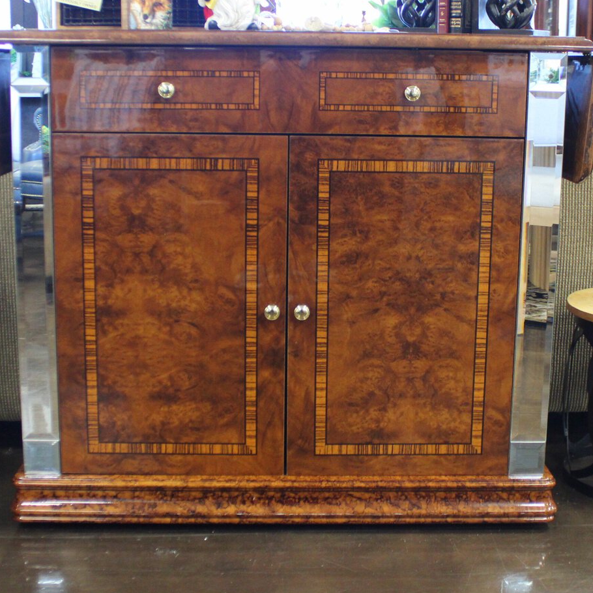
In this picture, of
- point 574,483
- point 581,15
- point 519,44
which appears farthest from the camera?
point 581,15

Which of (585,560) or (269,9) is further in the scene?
(269,9)

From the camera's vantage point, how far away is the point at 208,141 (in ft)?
4.54

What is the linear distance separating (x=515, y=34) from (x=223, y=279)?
28.1 inches

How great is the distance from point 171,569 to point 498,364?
0.72m

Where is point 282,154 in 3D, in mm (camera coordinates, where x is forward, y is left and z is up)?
(1390, 26, 264)

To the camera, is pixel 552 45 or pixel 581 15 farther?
pixel 581 15

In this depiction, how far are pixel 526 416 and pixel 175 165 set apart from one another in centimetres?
83

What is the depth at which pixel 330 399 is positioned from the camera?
1.47 meters

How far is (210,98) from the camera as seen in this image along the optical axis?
137 cm

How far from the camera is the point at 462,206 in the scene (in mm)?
1423

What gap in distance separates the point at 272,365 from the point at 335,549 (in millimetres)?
365

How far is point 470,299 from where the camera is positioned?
1453 mm

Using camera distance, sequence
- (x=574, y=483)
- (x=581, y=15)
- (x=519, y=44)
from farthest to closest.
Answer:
(x=581, y=15)
(x=574, y=483)
(x=519, y=44)

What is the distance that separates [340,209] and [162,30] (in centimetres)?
45

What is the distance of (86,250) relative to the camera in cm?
142

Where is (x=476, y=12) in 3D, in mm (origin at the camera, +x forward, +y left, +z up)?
(1476, -354, 558)

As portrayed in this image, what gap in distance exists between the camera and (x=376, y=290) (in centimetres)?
144

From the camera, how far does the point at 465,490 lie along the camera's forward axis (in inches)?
59.2

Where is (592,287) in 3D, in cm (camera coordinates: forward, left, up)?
(190, -74, 2)

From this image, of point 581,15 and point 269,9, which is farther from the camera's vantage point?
point 581,15

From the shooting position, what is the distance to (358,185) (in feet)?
4.62

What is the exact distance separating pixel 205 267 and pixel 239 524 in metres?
0.52
